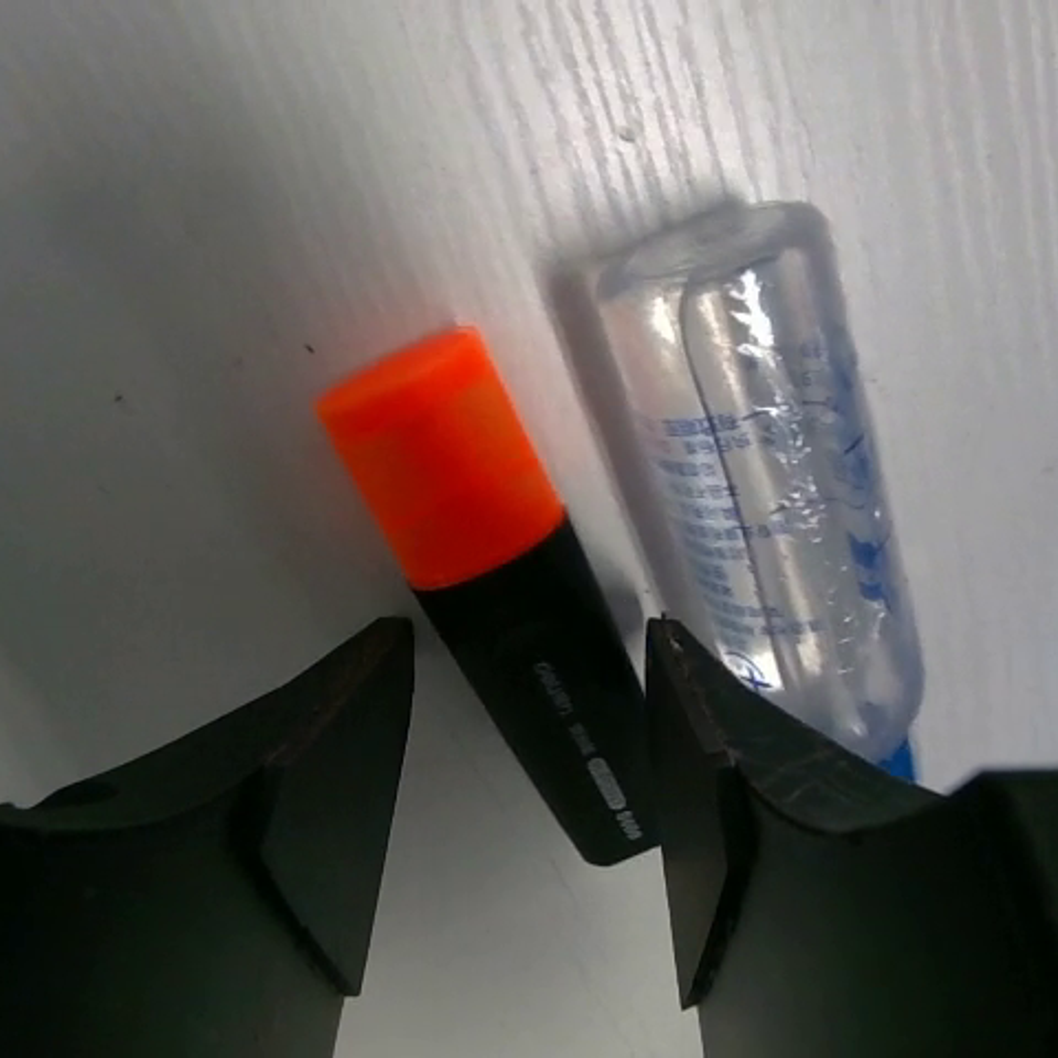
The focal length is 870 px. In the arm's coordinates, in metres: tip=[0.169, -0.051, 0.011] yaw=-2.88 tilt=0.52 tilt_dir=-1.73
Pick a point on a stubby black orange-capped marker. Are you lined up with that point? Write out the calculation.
Stubby black orange-capped marker: at (424, 428)
Spot straight below the gripper: (525, 634)
Error right in the picture ≈ -0.016 m
Error up in the picture ≈ 0.041 m
Picture right, in the arm's axes = (cos(yaw), sin(yaw)) = (cos(-2.88), sin(-2.88)) = (-0.966, -0.259)
Picture up, in the arm's axes = (-sin(yaw), cos(yaw)) = (0.259, -0.966)
Move = error right × picture right + error up × picture up = -0.016 × (-0.966, -0.259) + 0.041 × (0.259, -0.966) = (0.026, -0.035) m
Goal = tip + move = (0.169, -0.051) + (0.026, -0.035) = (0.195, -0.086) m
Distance to move = √(0.026² + (-0.035)²) = 0.044 m
Lined up (within 0.02 m)? 0.044 ≥ 0.02, so no
